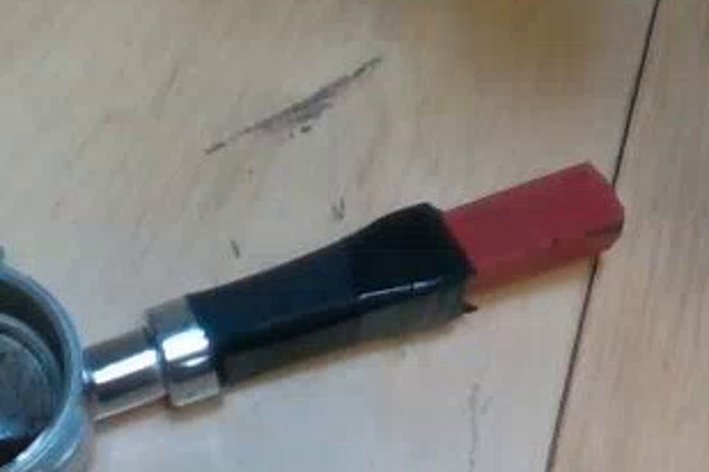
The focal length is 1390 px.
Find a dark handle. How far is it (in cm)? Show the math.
Position in the image: (386, 280)
Edge pixels: (211, 352), (459, 251)
Size in pixels = √((459 - 211)² + (352 - 251)²) = 268 px
True size ≈ 7.0 cm
Distance from the camera = focal length × true size / size in pixels = 1390 × 7.0 / 268 = 36.3 cm
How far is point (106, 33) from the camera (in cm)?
42.2
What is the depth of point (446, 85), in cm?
41.9
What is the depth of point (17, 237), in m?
0.38
